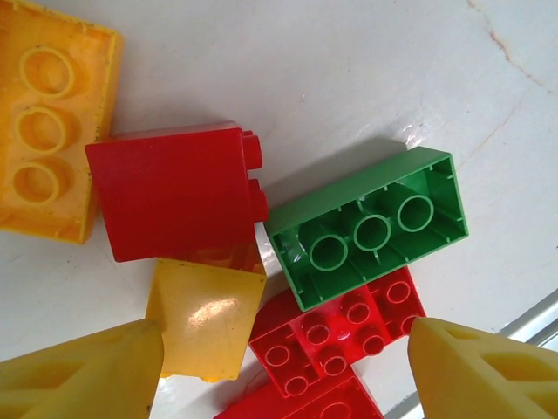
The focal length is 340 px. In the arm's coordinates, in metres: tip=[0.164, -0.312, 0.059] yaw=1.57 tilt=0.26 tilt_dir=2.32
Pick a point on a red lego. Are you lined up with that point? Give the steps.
Red lego: pixel (179, 195)
Where the gripper would land: (263, 270)
Offset right in the image ≈ -0.026 m
Offset up in the image ≈ 0.038 m
Image right, in the arm's axes = (cos(yaw), sin(yaw)) = (cos(1.57), sin(1.57)) = (0.001, 1.000)
Image up, in the arm's axes = (-sin(yaw), cos(yaw)) = (-1.000, 0.001)
Move = offset right × image right + offset up × image up = -0.026 × (0.001, 1.000) + 0.038 × (-1.000, 0.001) = (-0.038, -0.026) m
New position = tip + move = (0.164, -0.312) + (-0.038, -0.026) = (0.126, -0.338) m
Length of the move = √((-0.038)² + (-0.026)²) = 0.046 m
Lined up (within 0.02 m)? 0.046 ≥ 0.02, so no
